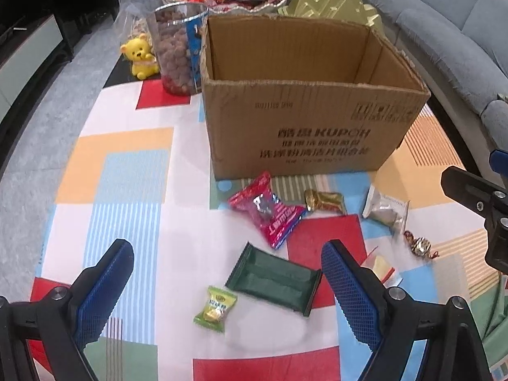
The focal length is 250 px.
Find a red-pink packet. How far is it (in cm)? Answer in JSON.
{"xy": [276, 218], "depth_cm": 25.8}
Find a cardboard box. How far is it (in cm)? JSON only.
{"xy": [299, 95], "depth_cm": 19.6}
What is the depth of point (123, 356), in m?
0.199
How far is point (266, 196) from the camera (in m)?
0.267
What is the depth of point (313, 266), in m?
0.252
